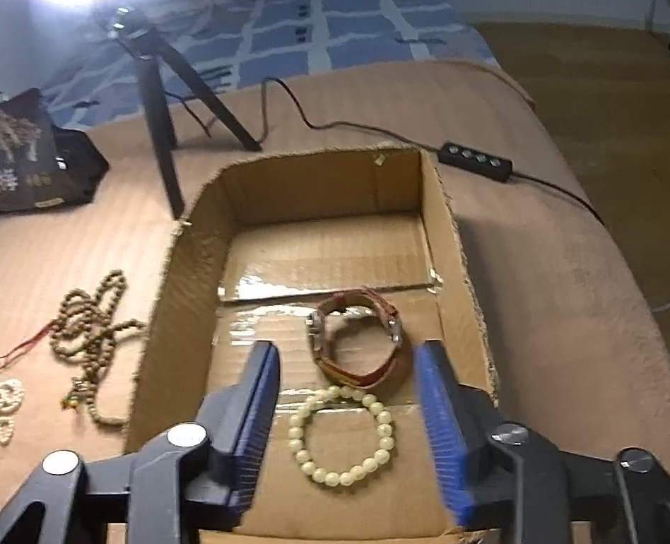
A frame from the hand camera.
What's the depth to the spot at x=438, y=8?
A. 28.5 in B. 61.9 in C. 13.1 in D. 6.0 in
A
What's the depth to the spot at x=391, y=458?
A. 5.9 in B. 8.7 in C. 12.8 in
B
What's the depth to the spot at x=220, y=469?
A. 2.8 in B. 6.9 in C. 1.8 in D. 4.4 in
A
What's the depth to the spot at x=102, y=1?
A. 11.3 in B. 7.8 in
A
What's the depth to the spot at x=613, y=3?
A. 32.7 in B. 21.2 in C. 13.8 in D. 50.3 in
D
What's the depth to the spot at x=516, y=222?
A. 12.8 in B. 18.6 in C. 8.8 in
A
